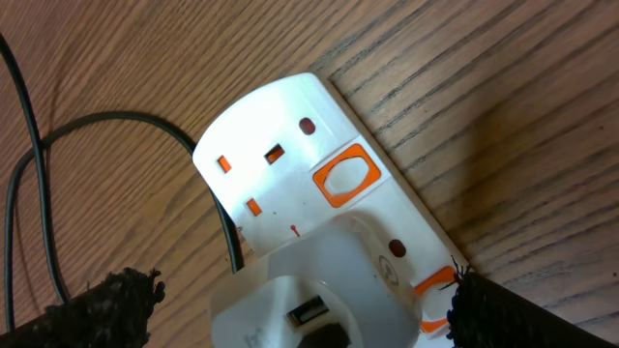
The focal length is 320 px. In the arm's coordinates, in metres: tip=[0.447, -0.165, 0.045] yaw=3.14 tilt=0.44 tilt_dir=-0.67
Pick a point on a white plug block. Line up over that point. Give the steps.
White plug block: pixel (338, 246)
Where the gripper would land: (305, 287)
Offset right in the image ~ 0.010 m
Offset up in the image ~ 0.015 m
Image right, in the arm's axes = (cos(yaw), sin(yaw)) = (cos(3.14), sin(3.14)) = (-1.000, 0.002)
Image up, in the arm's axes = (-sin(yaw), cos(yaw)) = (-0.002, -1.000)
Move = offset right * image right + offset up * image up = 0.010 * (-1.000, 0.002) + 0.015 * (-0.002, -1.000) = (-0.010, -0.015) m
Goal = tip + move = (0.447, -0.165) + (-0.010, -0.015) = (0.437, -0.180) m
Length of the move = sqrt((-0.010)**2 + (-0.015)**2) = 0.018 m
Lined up before moving (within 0.02 m)? 0.018 < 0.02, so yes
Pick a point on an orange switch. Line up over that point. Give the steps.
Orange switch: pixel (340, 176)
Where the gripper would land: (305, 287)
Offset right in the image ~ 0.003 m
Offset up in the image ~ 0.030 m
Image right, in the arm's axes = (cos(yaw), sin(yaw)) = (cos(3.14), sin(3.14)) = (-1.000, 0.002)
Image up, in the arm's axes = (-sin(yaw), cos(yaw)) = (-0.002, -1.000)
Move = offset right * image right + offset up * image up = 0.003 * (-1.000, 0.002) + 0.030 * (-0.002, -1.000) = (-0.003, -0.030) m
Goal = tip + move = (0.447, -0.165) + (-0.003, -0.030) = (0.444, -0.195) m
Length of the move = sqrt((-0.003)**2 + (-0.030)**2) = 0.030 m
Lined up before moving (within 0.02 m)? 0.030 >= 0.02, so no
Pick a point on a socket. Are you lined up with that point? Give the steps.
Socket: pixel (281, 127)
Where the gripper would land: (305, 287)
Offset right in the image ~ -0.020 m
Offset up in the image ~ 0.048 m
Image right, in the arm's axes = (cos(yaw), sin(yaw)) = (cos(3.14), sin(3.14)) = (-1.000, 0.002)
Image up, in the arm's axes = (-sin(yaw), cos(yaw)) = (-0.002, -1.000)
Move = offset right * image right + offset up * image up = -0.020 * (-1.000, 0.002) + 0.048 * (-0.002, -1.000) = (0.020, -0.048) m
Goal = tip + move = (0.447, -0.165) + (0.020, -0.048) = (0.467, -0.213) m
Length of the move = sqrt(0.020**2 + (-0.048)**2) = 0.052 m
Lined up (within 0.02 m)? 0.052 >= 0.02, so no
